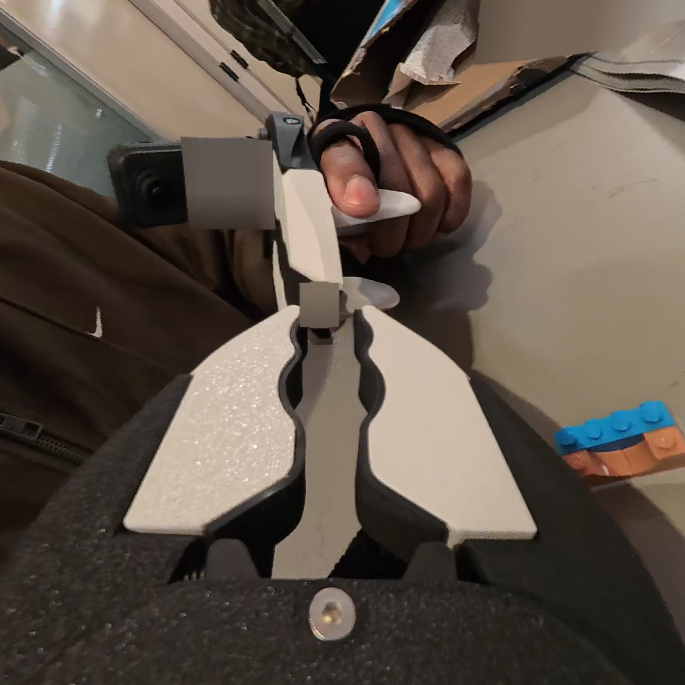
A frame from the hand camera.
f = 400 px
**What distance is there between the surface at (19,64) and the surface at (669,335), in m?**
3.02 m.

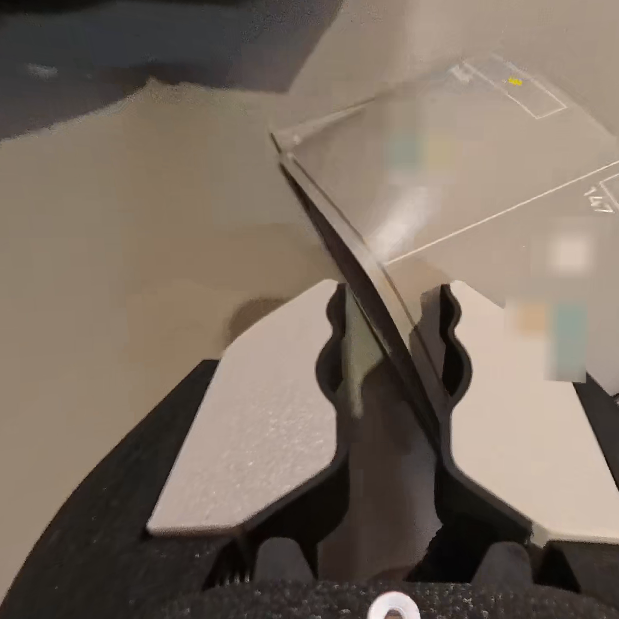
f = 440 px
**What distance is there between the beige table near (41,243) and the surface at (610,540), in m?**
0.23 m.

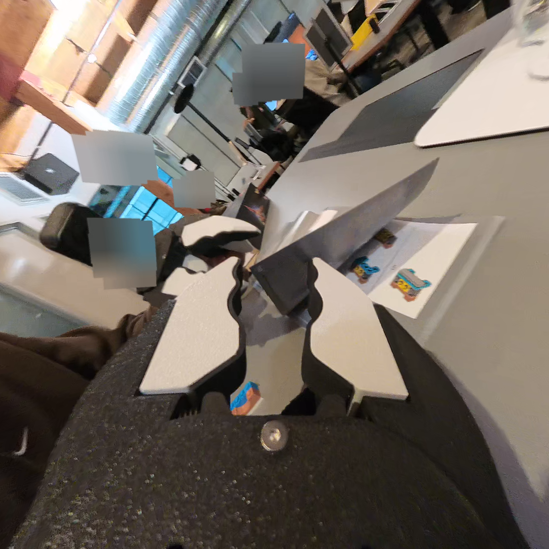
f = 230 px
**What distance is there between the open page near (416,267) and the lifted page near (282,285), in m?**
0.09 m.

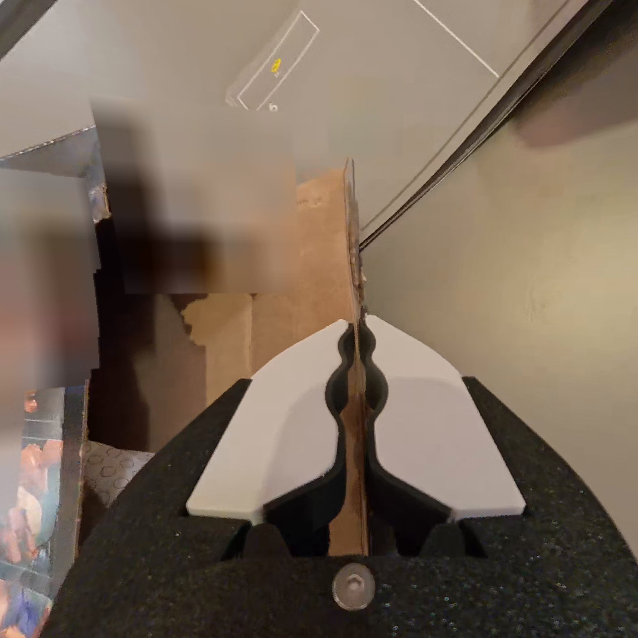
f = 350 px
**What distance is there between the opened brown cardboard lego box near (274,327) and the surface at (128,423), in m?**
0.12 m.

